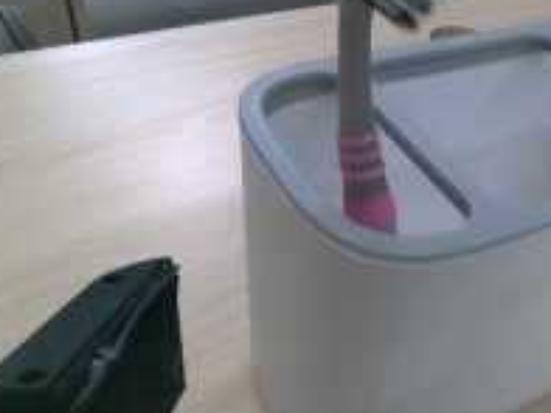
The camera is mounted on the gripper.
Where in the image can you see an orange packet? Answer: not visible
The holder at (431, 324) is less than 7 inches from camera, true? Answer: yes
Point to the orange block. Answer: not visible
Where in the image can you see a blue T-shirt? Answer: no blue T-shirt in this image
